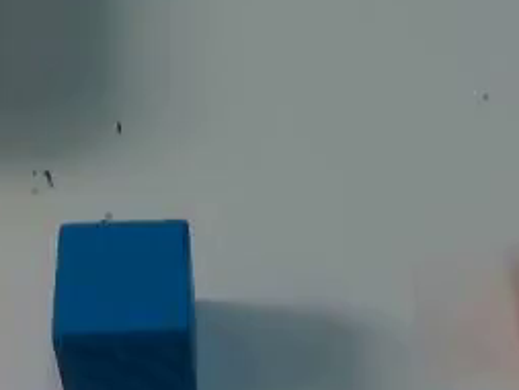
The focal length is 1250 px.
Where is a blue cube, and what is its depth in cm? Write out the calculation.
Pixel: (124, 288)
Edge pixels: (53, 317), (192, 313)
Span in the image = √((192 - 53)² + (317 - 313)²) = 139 px
Actual span ≈ 4.9 cm
Depth = focal length · actual span / span in the image = 1250 · 4.9 / 139 = 44.1 cm
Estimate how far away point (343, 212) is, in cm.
52.5
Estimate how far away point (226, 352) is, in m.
0.482
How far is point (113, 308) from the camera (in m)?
0.436
